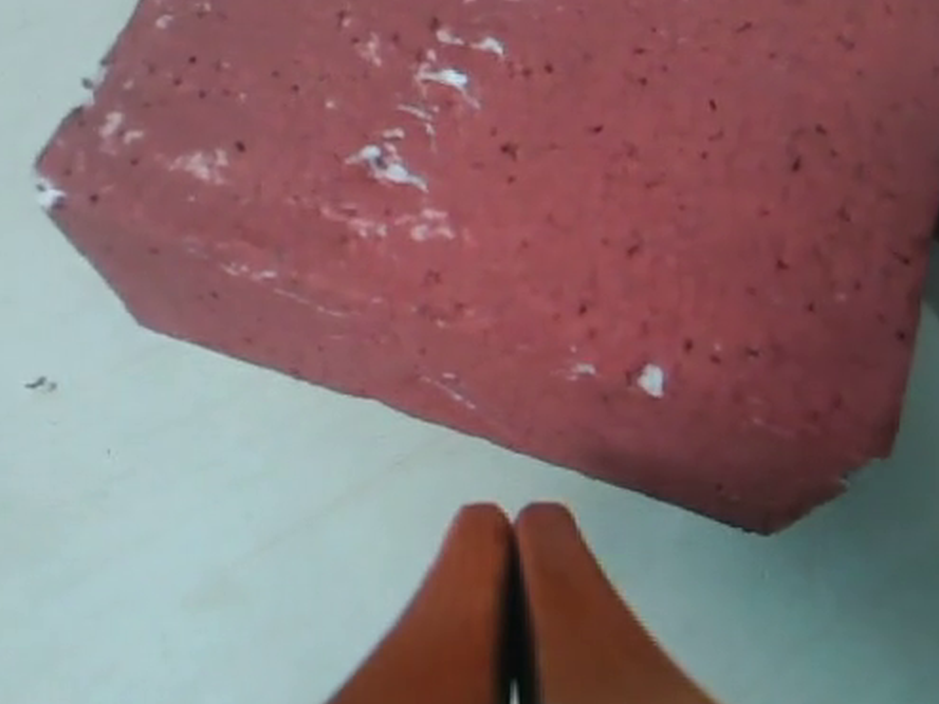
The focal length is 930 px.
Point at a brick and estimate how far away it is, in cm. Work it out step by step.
Location: (577, 192)
Edges: (105, 77), (930, 235)
Size in the image = √((930 − 105)² + (235 − 77)²) = 840 px
Physical size ≈ 12.1 cm
Depth = focal length × physical size / size in the image = 930 × 12.1 / 840 = 13.4 cm
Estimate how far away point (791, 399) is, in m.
0.120
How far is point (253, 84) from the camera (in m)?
0.138
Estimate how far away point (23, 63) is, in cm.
25.2
